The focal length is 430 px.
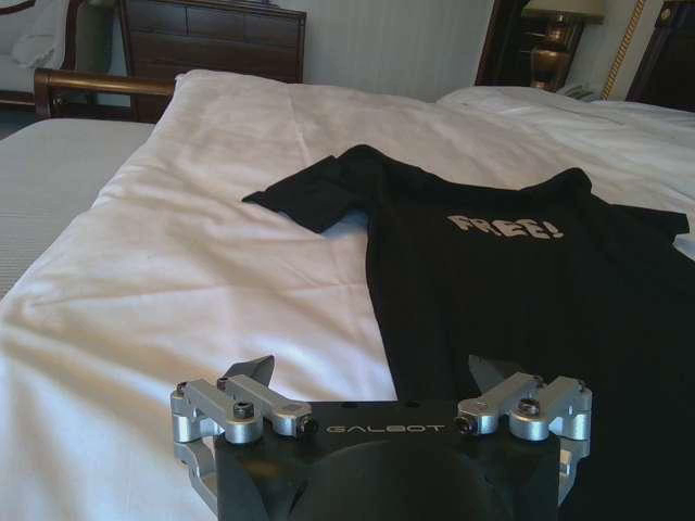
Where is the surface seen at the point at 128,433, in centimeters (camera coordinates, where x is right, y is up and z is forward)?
(-13.2, -10.0, 25.4)

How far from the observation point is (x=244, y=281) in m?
0.402

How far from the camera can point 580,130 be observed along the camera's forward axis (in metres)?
1.162

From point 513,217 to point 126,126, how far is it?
1.350m

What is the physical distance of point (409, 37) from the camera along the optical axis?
344.4 cm

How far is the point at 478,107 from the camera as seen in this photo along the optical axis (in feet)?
5.262

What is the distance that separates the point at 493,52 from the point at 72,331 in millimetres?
3909

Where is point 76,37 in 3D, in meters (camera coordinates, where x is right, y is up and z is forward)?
(-1.551, 1.302, 2.423)

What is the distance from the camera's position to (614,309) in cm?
44.8

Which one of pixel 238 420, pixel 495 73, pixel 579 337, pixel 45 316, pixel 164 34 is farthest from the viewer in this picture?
pixel 495 73

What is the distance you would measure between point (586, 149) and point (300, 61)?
235.3 cm

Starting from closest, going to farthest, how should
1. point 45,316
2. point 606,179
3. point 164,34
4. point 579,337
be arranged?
point 45,316
point 579,337
point 606,179
point 164,34

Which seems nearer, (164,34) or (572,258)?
(572,258)

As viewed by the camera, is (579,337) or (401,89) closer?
(579,337)

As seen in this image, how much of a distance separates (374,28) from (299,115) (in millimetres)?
2789

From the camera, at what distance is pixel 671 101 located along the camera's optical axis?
1.954 meters

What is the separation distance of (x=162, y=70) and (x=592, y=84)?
8.692ft

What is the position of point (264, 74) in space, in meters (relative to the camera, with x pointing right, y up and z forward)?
(-0.580, 1.316, 2.932)

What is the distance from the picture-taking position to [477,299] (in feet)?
1.397

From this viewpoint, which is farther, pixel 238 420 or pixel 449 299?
pixel 449 299

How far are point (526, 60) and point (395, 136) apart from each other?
309.9 cm

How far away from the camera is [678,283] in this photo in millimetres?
498

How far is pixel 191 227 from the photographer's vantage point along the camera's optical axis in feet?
1.576
